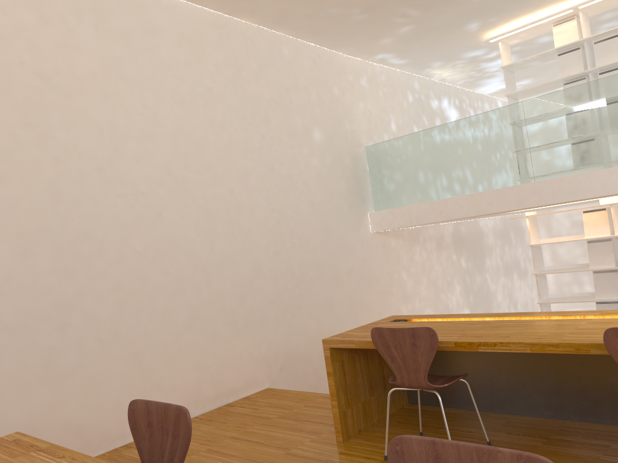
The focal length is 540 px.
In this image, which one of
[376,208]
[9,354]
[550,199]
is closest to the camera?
[9,354]

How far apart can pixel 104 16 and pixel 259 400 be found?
3.17m

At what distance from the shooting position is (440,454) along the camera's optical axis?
1.16 meters

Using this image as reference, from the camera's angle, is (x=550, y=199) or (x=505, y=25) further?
(x=505, y=25)

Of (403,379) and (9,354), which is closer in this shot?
(403,379)

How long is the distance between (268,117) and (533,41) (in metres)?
3.73

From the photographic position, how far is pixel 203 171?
4.45m

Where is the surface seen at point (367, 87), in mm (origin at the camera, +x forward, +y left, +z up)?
(6417, -705, 1733)

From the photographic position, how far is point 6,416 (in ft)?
10.4

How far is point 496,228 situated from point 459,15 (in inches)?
162

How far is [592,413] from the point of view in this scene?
2882mm

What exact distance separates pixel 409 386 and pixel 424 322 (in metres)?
0.63

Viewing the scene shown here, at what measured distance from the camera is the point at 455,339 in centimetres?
264

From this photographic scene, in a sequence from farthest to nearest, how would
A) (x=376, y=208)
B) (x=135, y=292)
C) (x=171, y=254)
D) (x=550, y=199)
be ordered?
1. (x=376, y=208)
2. (x=550, y=199)
3. (x=171, y=254)
4. (x=135, y=292)

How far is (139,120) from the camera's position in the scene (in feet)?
13.4

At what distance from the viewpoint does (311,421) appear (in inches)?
141

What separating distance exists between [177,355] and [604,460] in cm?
285

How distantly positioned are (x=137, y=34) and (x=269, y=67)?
1.41 metres

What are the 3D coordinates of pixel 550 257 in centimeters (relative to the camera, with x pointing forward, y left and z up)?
(995, -448, -49)

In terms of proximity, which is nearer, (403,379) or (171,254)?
(403,379)

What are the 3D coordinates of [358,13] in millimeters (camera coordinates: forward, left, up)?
(5211, -485, 2124)

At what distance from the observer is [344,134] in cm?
596

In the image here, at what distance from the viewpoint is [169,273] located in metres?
4.10
